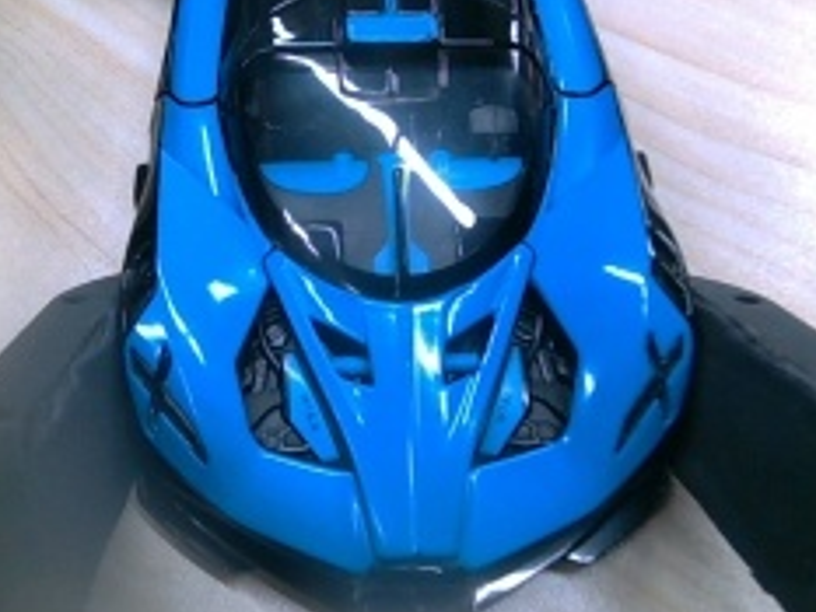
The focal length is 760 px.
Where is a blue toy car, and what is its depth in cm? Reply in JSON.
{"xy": [408, 351], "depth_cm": 7.5}
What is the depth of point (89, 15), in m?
0.15
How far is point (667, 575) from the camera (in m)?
0.10
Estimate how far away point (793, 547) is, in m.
0.07
